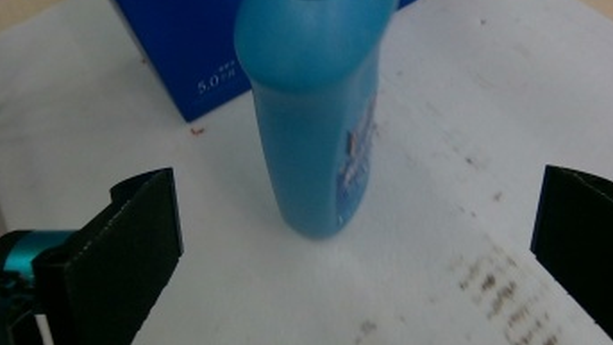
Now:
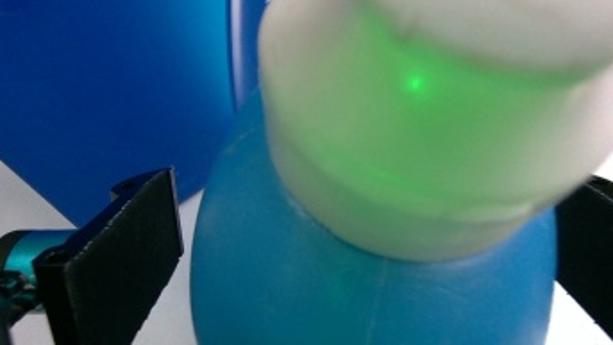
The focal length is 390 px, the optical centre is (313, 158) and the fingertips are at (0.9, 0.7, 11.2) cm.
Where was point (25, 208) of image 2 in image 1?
[150, 93]
